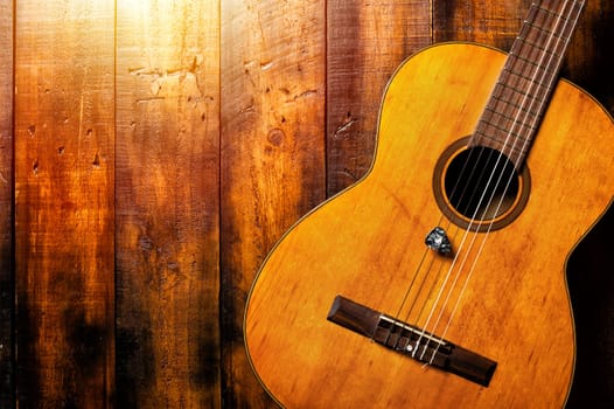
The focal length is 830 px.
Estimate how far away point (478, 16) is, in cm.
104.9
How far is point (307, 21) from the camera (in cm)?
105.1
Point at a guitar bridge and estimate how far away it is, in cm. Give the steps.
Location: (412, 341)
Opposite edges: (330, 307), (492, 375)
Span in the image = √((492 - 330)² + (375 - 307)²) = 176 px
Actual span ≈ 18.7 cm
Depth = focal length · actual span / span in the image = 830 · 18.7 / 176 = 88.2 cm
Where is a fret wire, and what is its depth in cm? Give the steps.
Location: (506, 130)
Opposite edges: (480, 126), (530, 134)
Span in the image = √((530 - 480)² + (134 - 126)²) = 51 px
Actual span ≈ 5.6 cm
Depth = focal length · actual span / span in the image = 830 · 5.6 / 51 = 91.1 cm
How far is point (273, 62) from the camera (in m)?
1.050
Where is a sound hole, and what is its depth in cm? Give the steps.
Location: (479, 187)
Opposite edges: (437, 166), (523, 207)
Span in the image = √((523 - 437)² + (207 - 166)²) = 95 px
Actual span ≈ 10.8 cm
Depth = focal length · actual span / span in the image = 830 · 10.8 / 95 = 94.4 cm
